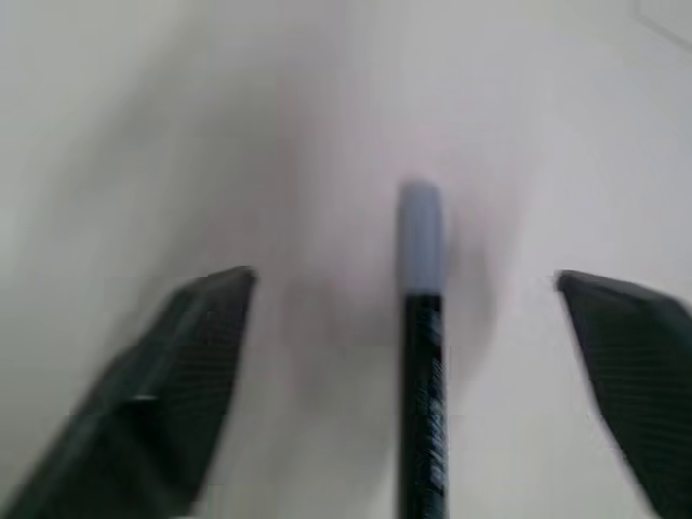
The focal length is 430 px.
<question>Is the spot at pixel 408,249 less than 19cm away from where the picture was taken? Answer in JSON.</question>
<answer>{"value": true}</answer>
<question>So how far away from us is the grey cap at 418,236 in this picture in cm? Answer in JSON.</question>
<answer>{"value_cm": 12.0}</answer>
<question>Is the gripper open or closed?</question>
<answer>Open</answer>
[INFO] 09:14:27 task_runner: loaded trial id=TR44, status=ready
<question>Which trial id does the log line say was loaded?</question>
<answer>The log line says trial TR44 was loaded.</answer>
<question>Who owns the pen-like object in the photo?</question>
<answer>Can't tell from the photo</answer>
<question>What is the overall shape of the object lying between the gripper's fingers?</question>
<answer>Long and thin, like a rod</answer>
